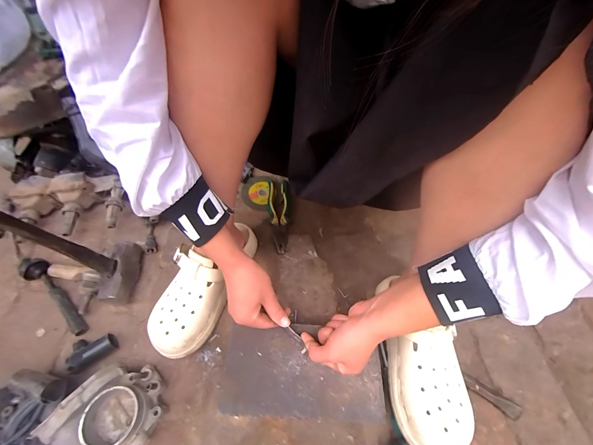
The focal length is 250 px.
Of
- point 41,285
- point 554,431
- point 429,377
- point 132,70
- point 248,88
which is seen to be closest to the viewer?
point 132,70

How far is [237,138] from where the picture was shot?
0.978ft

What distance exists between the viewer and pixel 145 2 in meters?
0.19

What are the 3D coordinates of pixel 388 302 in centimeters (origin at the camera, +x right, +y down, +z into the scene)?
(11.0, 9.6, 30.2)

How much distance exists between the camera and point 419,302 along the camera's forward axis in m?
0.28

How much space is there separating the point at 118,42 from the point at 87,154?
1.362 ft

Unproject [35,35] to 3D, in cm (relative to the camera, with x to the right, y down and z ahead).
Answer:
(-92.9, -66.6, 90.1)

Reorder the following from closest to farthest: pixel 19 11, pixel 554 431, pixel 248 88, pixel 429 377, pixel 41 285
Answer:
pixel 248 88, pixel 429 377, pixel 554 431, pixel 41 285, pixel 19 11

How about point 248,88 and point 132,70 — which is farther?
point 248,88

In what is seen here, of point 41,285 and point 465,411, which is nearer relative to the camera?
point 465,411

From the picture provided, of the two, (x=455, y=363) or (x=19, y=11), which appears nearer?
(x=455, y=363)

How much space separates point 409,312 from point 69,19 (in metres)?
0.40

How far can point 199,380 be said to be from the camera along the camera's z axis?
0.40 metres

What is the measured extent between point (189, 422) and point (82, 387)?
152 millimetres

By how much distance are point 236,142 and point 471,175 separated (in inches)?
9.80

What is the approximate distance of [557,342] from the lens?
0.45 m

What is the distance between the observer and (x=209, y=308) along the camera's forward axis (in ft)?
1.35

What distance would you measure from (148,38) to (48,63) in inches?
41.73

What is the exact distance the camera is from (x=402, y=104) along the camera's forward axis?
0.752 feet

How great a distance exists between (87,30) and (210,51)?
0.09m

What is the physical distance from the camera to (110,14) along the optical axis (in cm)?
18.4

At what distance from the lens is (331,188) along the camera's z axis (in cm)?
32.8

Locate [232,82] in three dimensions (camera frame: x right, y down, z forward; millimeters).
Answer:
(-61, -134, 242)
